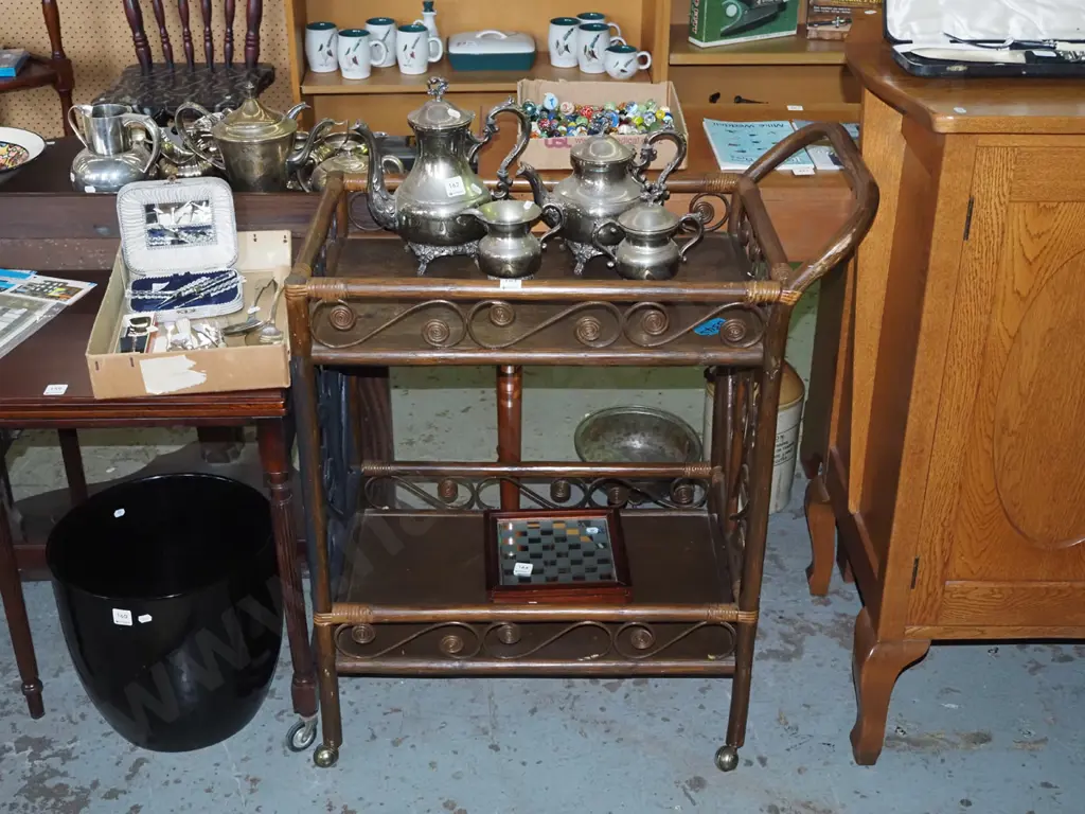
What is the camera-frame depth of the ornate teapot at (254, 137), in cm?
246.8
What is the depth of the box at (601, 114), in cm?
266.1
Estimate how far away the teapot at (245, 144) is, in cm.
246.8
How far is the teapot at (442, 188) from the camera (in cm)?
213.9
